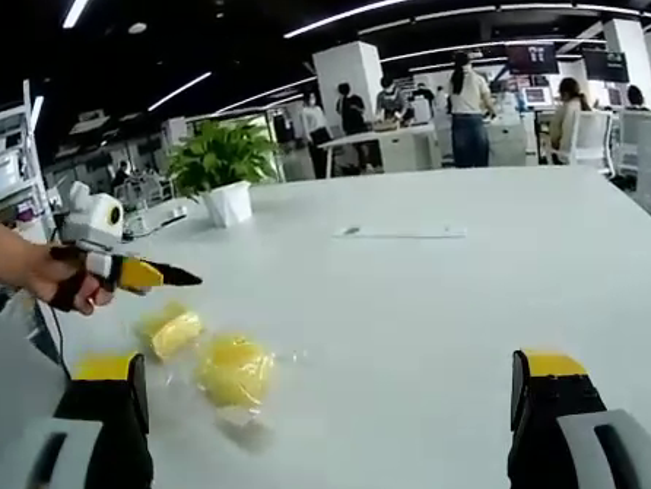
Length of the straight line joining the spot at (405, 75) and the spot at (415, 53) in feet? Leave out the unit. -> 1.7
What's the 3D distance the spot at (374, 70) to the spot at (263, 463) in feet? Leave out the unit. -> 18.8
How big is the depth gap between the spot at (146, 129) and the spot at (473, 203) in feet? Leave out the unit. -> 14.5
Is the spot at (263, 463) further away from the camera than the spot at (405, 75)? Yes or no? -> no
What is the depth value of the spot at (374, 70) in feet? Leave out the unit. -> 15.8
